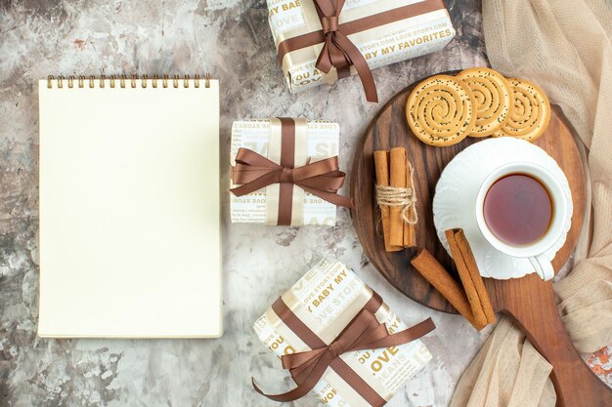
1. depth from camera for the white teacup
Approx. 75 cm.
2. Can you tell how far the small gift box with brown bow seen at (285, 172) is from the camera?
Approx. 79 cm.
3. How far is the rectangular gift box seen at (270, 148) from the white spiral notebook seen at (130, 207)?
Approx. 15 cm.
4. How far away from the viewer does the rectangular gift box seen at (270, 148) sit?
Approx. 80 cm.
